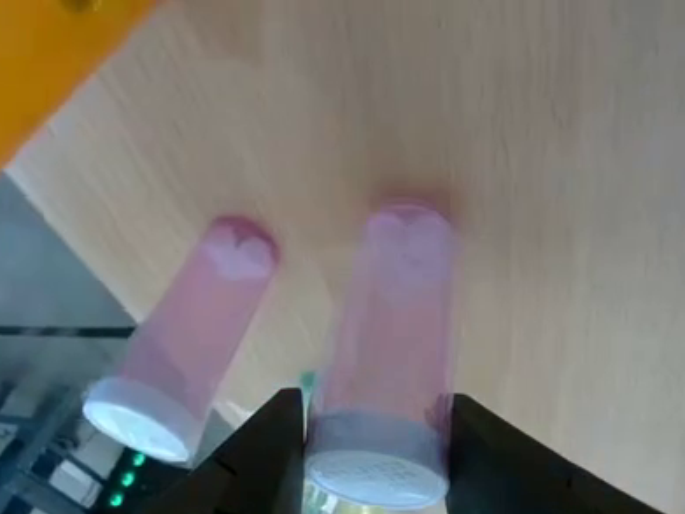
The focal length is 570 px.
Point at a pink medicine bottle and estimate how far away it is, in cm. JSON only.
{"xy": [388, 334], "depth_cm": 10.3}
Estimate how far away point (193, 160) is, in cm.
14.3
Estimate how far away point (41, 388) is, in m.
3.100
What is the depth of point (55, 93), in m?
0.089
